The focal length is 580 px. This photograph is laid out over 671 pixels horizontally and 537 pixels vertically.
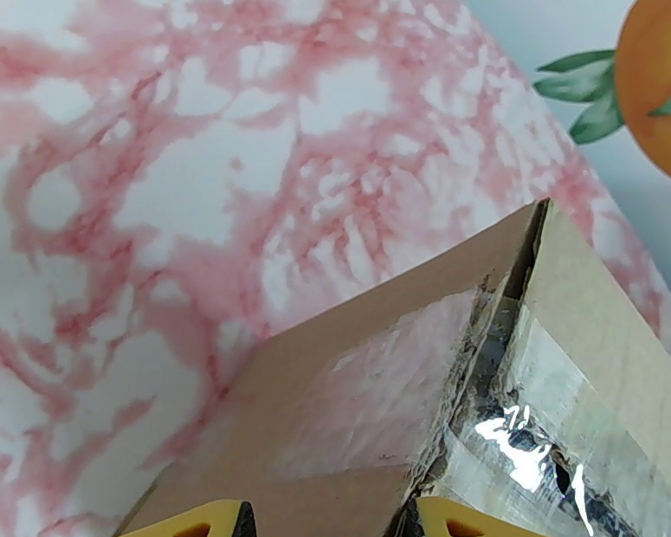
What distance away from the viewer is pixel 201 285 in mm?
271

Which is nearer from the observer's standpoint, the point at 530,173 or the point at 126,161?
the point at 126,161

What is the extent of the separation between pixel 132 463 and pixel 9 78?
192mm

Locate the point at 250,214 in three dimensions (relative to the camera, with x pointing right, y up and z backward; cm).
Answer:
(-4.4, 2.8, -30.2)

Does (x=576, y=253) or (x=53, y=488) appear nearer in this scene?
(x=576, y=253)

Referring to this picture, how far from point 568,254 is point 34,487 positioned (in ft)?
0.671

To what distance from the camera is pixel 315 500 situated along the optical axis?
0.375 feet

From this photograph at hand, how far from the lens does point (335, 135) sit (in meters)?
0.363

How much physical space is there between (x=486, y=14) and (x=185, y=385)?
1.782ft

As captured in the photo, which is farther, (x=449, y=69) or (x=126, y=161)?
(x=449, y=69)

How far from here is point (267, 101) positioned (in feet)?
1.114

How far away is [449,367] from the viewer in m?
0.114

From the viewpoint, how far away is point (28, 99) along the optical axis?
247mm

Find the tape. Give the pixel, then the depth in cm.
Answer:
[522,429], 11.2 cm

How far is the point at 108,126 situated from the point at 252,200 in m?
0.085

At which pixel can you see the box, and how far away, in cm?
(618, 344), 14.5 cm

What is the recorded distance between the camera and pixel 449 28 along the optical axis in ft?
1.695

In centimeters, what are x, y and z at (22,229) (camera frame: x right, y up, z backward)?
(-13.5, 1.5, -22.6)

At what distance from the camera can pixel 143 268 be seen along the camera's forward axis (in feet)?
0.839
